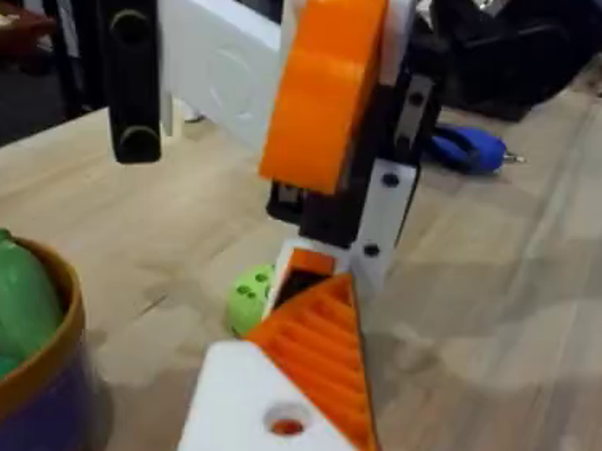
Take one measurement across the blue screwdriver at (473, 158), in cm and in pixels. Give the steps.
Actual size: about 4.7 cm
Opposite edges: (467, 174), (484, 132)
Size in pixels = sqrt((484 - 467)^2 + (174 - 132)^2) = 45 px
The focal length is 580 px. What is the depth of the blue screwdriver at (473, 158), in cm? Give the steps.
Depth = focal length * actual size / size in pixels = 580 * 4.7 / 45 = 60.6 cm
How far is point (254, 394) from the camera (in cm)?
13.8
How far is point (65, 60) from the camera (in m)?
2.65
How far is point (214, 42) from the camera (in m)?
0.27
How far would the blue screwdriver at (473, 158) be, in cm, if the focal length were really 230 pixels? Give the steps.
Depth = focal length * actual size / size in pixels = 230 * 4.7 / 45 = 24.0 cm
